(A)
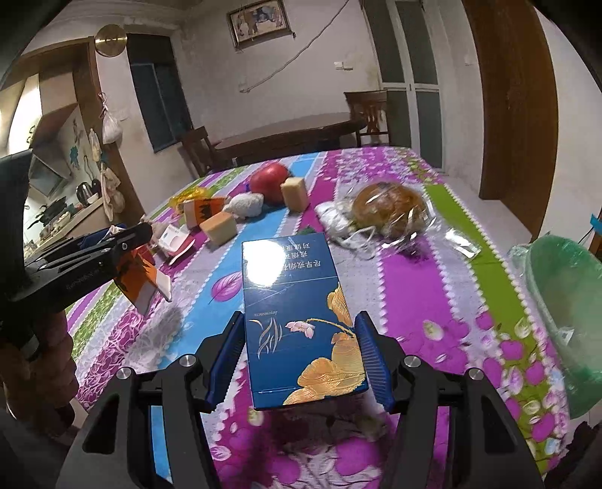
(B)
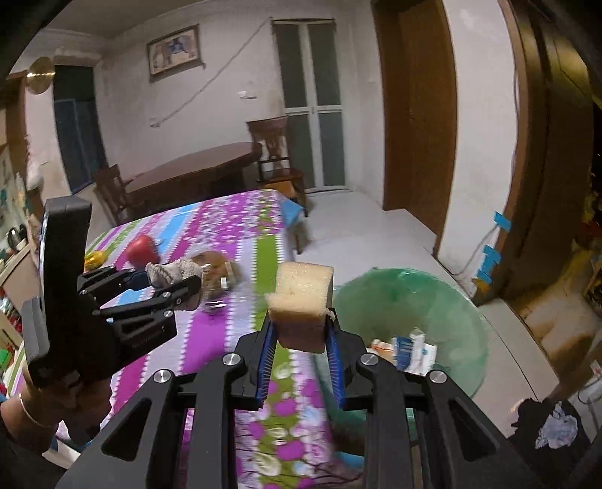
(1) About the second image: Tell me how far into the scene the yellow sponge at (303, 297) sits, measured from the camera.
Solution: about 10.4 cm
